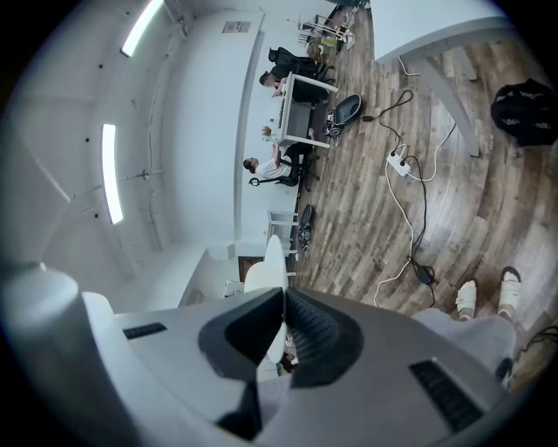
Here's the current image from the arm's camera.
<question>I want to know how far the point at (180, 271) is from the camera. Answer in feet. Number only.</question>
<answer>6.8</answer>
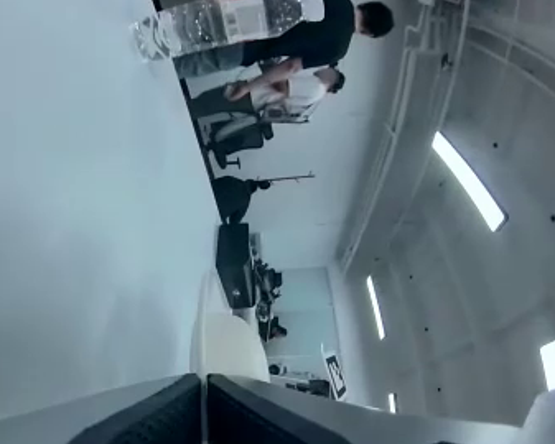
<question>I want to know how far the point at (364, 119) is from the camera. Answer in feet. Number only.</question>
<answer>12.6</answer>
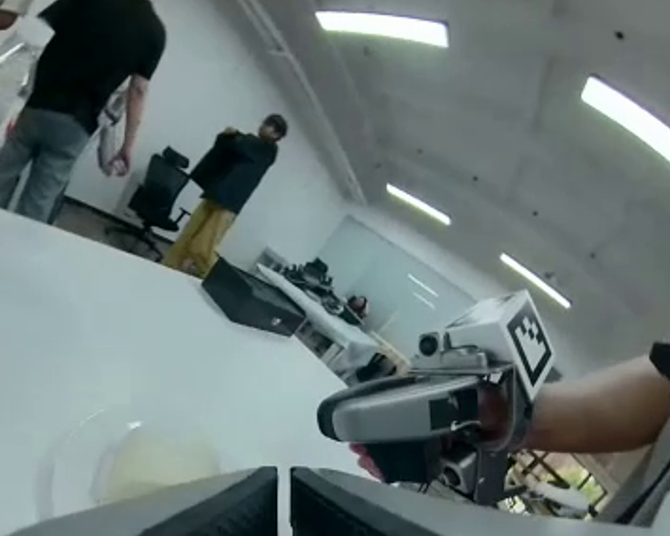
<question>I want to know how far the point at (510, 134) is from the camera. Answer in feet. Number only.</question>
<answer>12.0</answer>
